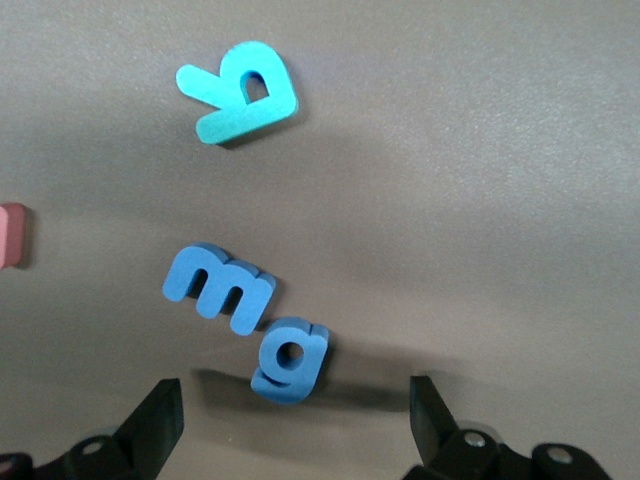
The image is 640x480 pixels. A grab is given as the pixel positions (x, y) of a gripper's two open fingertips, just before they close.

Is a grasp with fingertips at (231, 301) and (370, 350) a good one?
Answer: No

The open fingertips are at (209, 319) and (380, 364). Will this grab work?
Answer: No

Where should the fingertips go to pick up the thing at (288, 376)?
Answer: [[276, 407], [307, 304]]

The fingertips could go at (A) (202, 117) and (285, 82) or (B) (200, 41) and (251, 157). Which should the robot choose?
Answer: B

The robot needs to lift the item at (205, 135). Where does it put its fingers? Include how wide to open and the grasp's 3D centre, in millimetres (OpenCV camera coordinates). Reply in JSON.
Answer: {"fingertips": [[215, 20], [267, 165]], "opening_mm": 48, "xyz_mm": [-26, -48, 127]}

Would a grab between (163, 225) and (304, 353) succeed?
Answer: No

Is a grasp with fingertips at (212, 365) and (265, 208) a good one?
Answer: Yes

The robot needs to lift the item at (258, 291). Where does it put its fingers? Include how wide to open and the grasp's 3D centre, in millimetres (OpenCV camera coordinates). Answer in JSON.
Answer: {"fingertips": [[198, 334], [248, 230]], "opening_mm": 46, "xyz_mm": [-37, 16, 143]}

